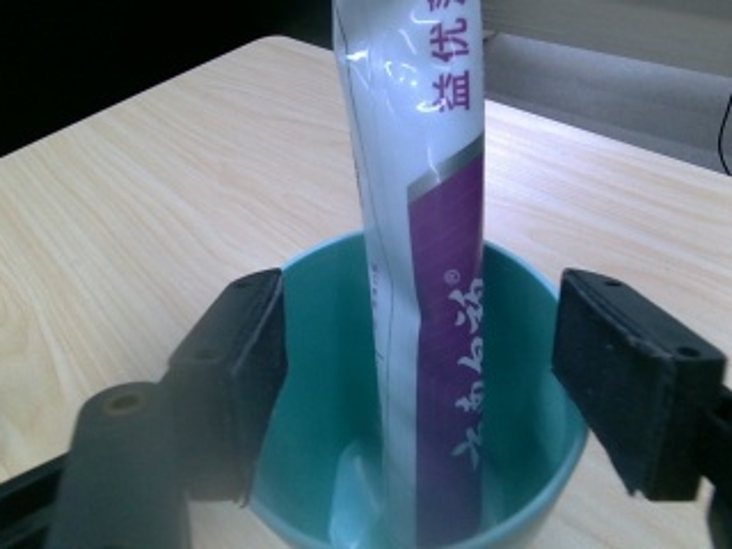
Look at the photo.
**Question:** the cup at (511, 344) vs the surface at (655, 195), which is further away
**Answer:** The surface at (655, 195).

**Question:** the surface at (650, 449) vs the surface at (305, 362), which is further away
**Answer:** The surface at (305, 362).

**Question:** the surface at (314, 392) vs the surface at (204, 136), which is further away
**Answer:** The surface at (204, 136).

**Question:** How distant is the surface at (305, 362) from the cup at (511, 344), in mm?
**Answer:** 62 mm.

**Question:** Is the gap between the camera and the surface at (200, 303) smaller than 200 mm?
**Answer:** Nope.

